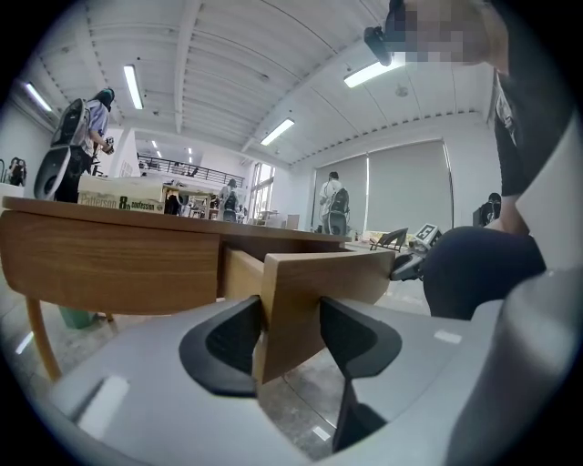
[request] Please tell me the depth of the spot at (258,219) as seen from the camera. I need it in feet. Number only.
[reply] 18.7
[request] closer one? the spot at (219,125) / the spot at (249,109)
[reply] spot at (249,109)
[request] Give me the direct distance from the spot at (258,219) to the spot at (219,125). I need it in feet. Number only.
[reply] 12.2
[request] please estimate depth for the spot at (221,201)
I need it in feet. Number only.
[reply] 9.7
